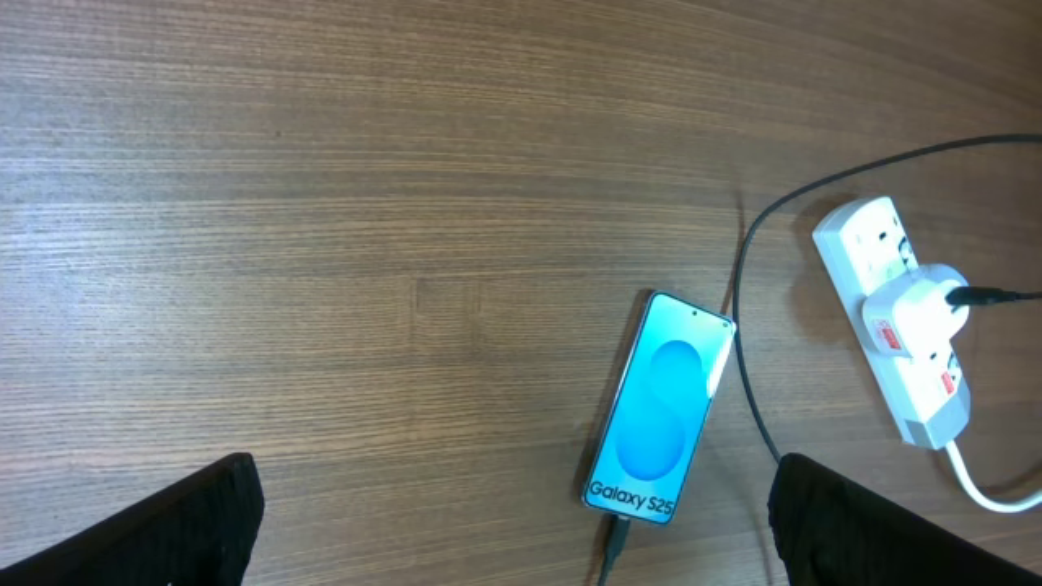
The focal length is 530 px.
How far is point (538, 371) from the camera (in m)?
0.33
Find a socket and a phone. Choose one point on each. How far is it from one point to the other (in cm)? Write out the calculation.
Socket: pixel (863, 241), depth ~ 37.4 cm
Phone: pixel (681, 342), depth ~ 35.0 cm
Offset in the image plane ~ 15.5 cm
Depth offset = 37.4 - 35.0 = 2.4 cm
Straight-line distance = sqrt(offset in the image plane**2 + depth offset**2) = sqrt(15.5**2 + 2.4**2) = 15.7 cm
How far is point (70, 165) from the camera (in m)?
0.25
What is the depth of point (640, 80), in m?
0.34
